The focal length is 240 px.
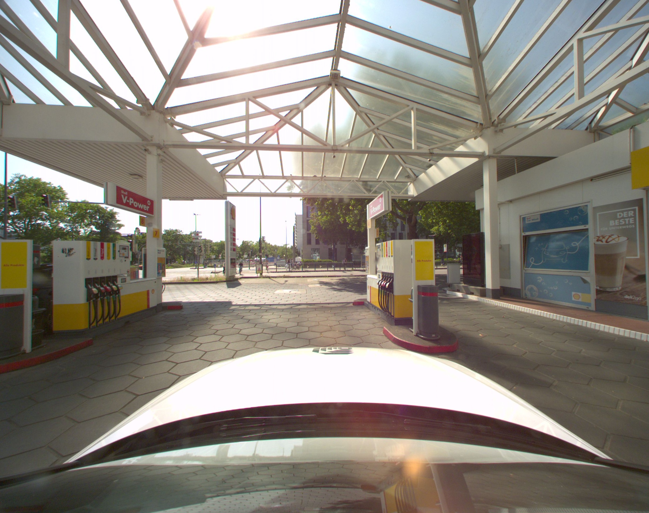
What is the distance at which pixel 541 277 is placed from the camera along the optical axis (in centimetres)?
758

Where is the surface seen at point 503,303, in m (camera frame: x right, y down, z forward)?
(5.42, 1.47, 7.53)

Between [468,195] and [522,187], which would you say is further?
[468,195]

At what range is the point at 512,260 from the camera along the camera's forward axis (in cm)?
857

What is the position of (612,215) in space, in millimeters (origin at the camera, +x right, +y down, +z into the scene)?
(6788, -939, 5807)

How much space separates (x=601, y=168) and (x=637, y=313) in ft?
11.1

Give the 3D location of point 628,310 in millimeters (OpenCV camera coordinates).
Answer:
(6809, 1245, 5517)

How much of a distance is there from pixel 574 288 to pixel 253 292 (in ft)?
37.4

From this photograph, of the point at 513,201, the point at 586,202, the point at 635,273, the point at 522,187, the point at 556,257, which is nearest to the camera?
the point at 635,273

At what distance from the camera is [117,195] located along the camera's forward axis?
18.8 feet

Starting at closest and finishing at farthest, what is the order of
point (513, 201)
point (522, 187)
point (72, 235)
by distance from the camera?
point (522, 187) < point (513, 201) < point (72, 235)

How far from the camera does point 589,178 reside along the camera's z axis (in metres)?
6.23

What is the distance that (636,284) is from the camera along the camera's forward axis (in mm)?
5410

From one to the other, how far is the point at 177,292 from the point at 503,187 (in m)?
15.0

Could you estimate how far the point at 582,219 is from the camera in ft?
21.1

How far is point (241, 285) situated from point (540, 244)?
1411 centimetres

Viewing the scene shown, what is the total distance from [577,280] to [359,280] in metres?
12.2

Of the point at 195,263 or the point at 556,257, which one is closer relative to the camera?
the point at 556,257

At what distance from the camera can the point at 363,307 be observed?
7.66m

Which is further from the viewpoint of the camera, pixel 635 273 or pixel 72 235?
pixel 72 235

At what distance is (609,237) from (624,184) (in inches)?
47.6

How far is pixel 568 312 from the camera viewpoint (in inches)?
234

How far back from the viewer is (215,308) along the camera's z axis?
7798mm
